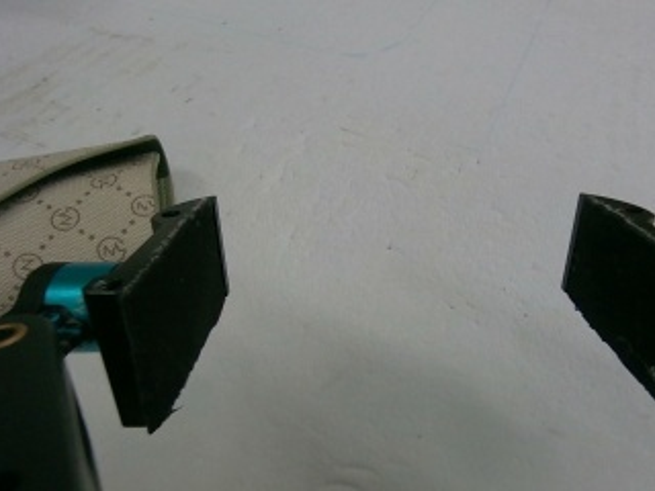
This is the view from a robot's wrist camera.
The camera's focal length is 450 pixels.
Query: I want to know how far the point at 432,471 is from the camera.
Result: It's about 4.5 inches away.
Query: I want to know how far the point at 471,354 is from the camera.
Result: It's about 5.3 inches away.
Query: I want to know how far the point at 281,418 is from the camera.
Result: It's about 5.0 inches away.
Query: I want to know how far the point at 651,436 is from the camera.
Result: It's about 4.5 inches away.
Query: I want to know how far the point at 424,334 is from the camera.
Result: It's about 5.5 inches away.
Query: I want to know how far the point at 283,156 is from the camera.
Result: It's about 7.9 inches away.
